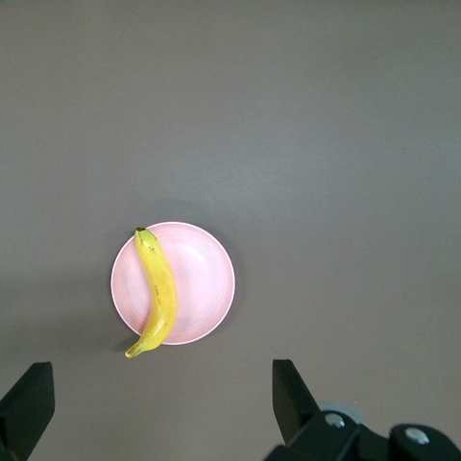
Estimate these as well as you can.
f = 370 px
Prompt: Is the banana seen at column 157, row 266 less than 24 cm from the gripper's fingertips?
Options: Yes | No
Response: No

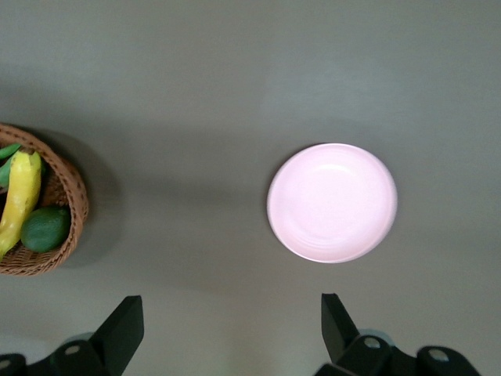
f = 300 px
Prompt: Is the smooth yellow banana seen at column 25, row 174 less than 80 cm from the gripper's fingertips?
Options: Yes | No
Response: Yes

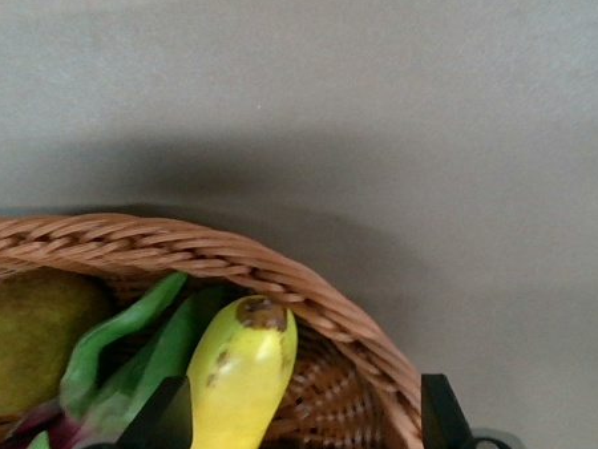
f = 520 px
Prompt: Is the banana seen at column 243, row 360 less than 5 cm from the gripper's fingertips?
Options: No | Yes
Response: Yes

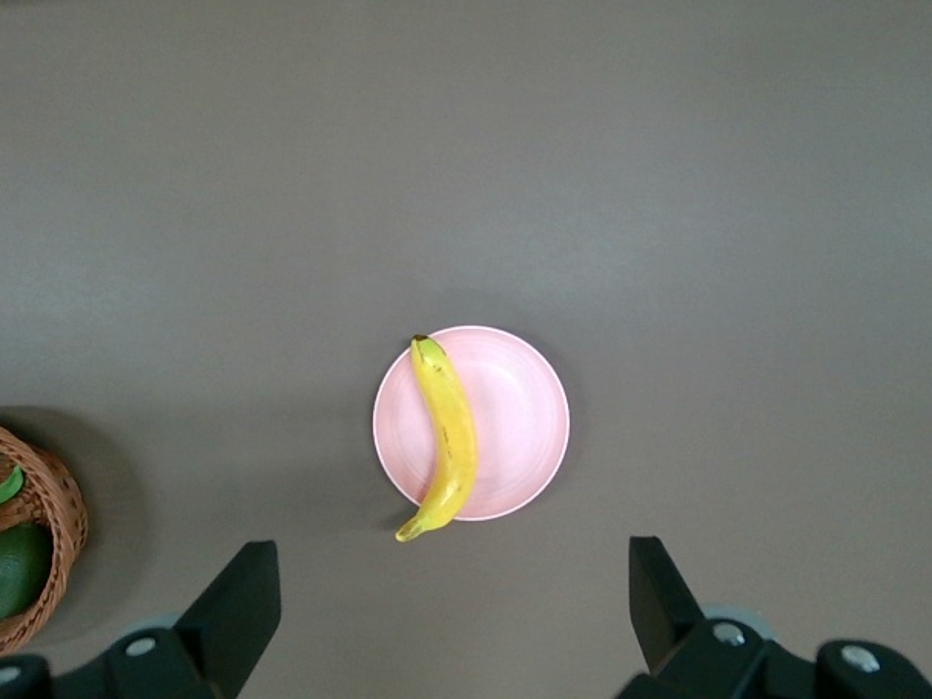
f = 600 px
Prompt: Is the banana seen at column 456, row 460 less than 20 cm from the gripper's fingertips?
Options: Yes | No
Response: No

